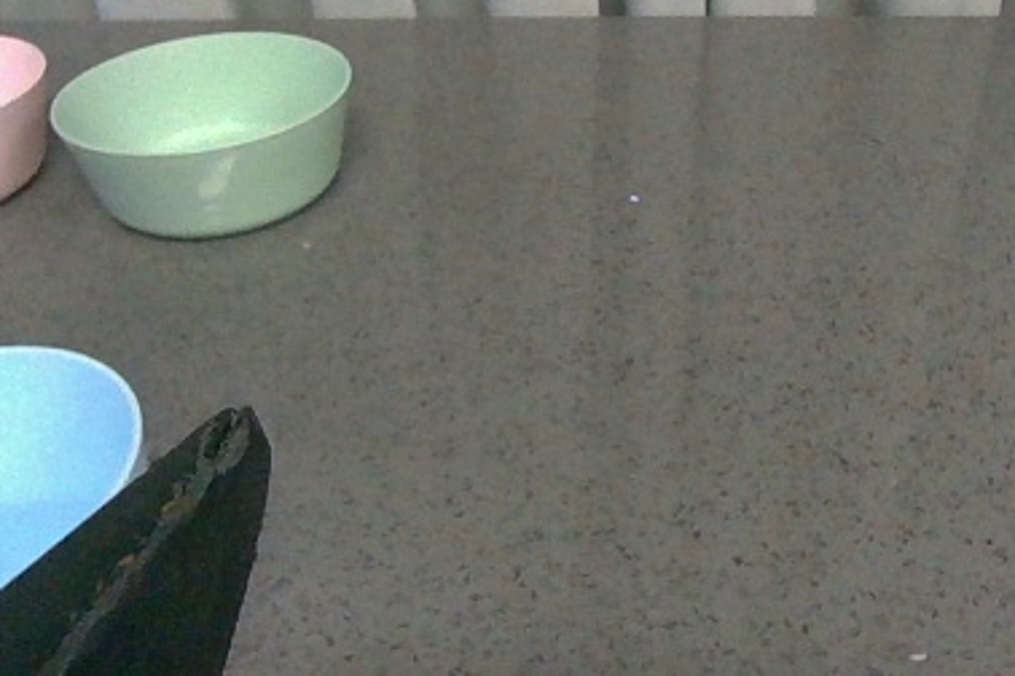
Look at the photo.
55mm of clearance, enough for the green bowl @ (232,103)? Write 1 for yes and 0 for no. 0
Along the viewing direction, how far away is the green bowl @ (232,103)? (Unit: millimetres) 491mm
